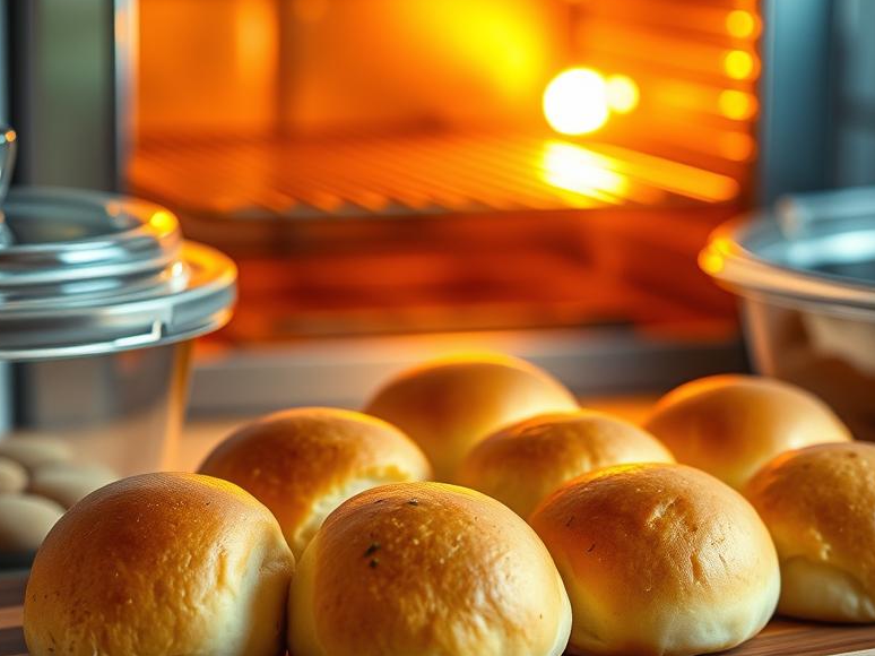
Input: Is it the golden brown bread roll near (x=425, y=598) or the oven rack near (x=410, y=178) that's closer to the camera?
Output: The golden brown bread roll.
